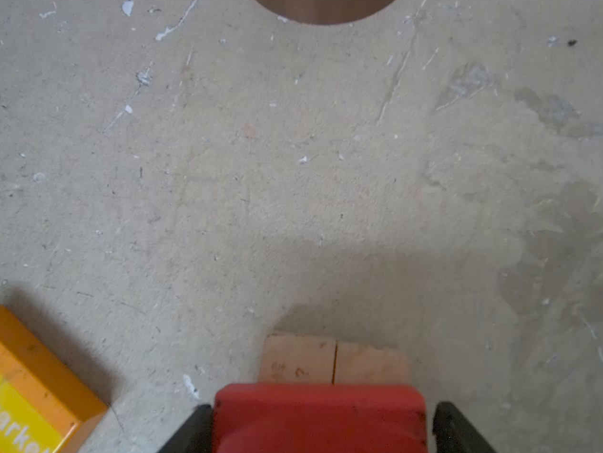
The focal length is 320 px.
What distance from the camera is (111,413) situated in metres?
0.12

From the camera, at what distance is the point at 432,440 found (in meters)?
0.10

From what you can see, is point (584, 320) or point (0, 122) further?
point (0, 122)

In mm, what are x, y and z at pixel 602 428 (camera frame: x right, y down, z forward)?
(108, 68, 105)

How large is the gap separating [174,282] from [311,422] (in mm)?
74

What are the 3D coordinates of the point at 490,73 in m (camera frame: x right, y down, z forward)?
(0.082, -0.062, 0.137)

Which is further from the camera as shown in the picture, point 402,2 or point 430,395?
point 402,2

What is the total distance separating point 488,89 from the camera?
0.14 metres

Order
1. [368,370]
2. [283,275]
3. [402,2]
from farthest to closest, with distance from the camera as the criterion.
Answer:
[402,2] > [283,275] > [368,370]

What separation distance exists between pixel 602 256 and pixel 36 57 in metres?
0.25

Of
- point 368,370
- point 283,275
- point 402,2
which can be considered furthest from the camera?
point 402,2

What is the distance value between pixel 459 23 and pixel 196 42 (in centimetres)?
11.8

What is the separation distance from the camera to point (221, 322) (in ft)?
0.41

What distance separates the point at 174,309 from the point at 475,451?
10.7cm

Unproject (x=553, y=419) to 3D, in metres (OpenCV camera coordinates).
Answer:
(0.091, 0.065, 0.107)

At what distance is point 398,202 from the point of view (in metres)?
0.13

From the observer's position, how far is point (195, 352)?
0.403 ft

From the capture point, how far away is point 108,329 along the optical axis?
0.418 ft

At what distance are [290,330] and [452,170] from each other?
8.8 cm

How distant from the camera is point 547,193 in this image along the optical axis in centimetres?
12.4

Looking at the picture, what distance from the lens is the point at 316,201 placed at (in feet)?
0.43

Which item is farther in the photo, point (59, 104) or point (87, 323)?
point (59, 104)

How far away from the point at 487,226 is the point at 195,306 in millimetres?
118
